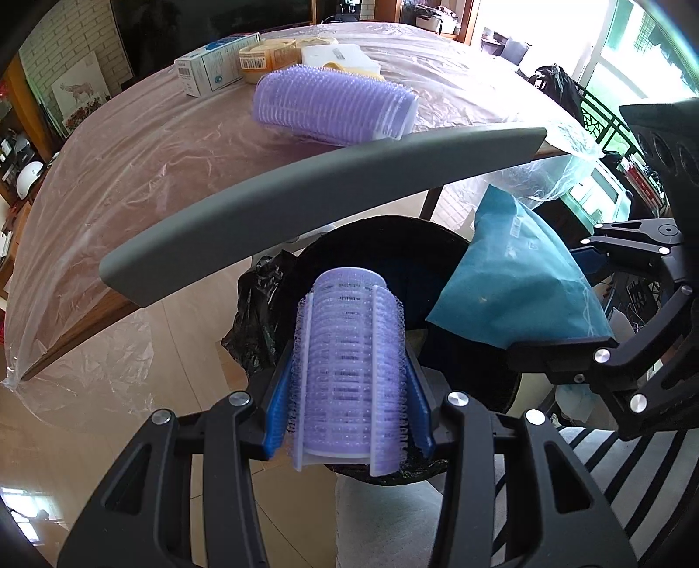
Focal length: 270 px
Where in the image do you see a plastic-covered table, and how far from the camera (in centimetres)? If something is missing from the image, reply "NOT_FOUND".
(131, 175), 13.0 cm
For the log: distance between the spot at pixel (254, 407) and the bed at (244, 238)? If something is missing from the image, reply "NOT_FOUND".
NOT_FOUND
Point to a purple bristly hair roller. If something is missing from the image, reply "NOT_FOUND".
(350, 367)
At which pixel can you see the black-lined trash bin, and how far away, in centimetres? If something is missing from the image, reply "NOT_FOUND".
(385, 245), 27.0 cm
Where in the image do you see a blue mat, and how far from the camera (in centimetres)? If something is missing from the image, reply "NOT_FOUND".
NOT_FOUND
